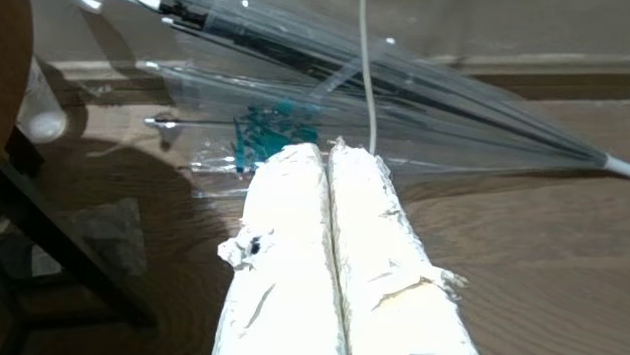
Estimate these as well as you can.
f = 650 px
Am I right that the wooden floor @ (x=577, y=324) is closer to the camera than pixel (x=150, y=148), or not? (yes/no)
yes
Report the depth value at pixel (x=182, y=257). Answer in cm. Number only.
75.8
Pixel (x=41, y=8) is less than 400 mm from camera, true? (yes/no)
no
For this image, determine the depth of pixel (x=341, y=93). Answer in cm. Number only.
72.7
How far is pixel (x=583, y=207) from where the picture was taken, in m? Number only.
0.770
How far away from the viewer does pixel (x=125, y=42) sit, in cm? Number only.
77.5
